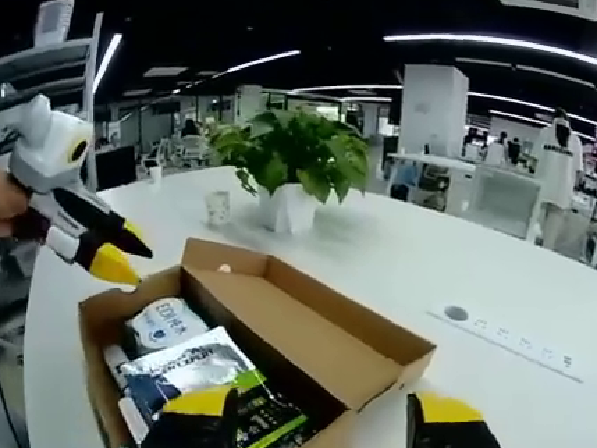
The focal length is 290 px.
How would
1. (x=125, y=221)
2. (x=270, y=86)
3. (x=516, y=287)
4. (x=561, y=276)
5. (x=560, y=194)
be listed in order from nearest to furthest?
(x=125, y=221) → (x=516, y=287) → (x=561, y=276) → (x=560, y=194) → (x=270, y=86)

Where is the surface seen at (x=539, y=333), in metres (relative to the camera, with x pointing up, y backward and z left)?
(-0.169, -0.337, -0.394)

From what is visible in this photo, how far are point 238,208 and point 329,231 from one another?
0.347m

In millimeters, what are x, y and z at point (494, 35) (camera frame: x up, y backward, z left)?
(2517, -2547, -2389)

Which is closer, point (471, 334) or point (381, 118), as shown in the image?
point (471, 334)

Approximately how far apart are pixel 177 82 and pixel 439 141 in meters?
5.685

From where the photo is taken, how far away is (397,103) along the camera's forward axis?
17.897 feet

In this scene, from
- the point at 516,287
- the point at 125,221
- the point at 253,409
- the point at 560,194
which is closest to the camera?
the point at 253,409

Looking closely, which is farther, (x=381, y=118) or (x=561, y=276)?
(x=381, y=118)

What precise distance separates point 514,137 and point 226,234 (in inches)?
268.14

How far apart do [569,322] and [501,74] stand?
5.848 m

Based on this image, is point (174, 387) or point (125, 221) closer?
point (174, 387)

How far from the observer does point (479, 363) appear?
29.9 cm

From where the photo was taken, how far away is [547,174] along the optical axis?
1825 mm

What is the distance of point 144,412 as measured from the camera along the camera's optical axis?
0.566 ft

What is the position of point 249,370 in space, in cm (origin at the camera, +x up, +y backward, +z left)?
(-13.0, -23.8, 4.6)

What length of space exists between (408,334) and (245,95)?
6795 mm

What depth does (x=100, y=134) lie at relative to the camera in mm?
5198

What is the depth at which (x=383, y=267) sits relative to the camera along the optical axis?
56.0 cm

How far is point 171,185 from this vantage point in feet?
4.381

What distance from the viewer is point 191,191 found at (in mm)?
1193

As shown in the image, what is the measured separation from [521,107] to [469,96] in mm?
1220

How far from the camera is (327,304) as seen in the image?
1.245 feet
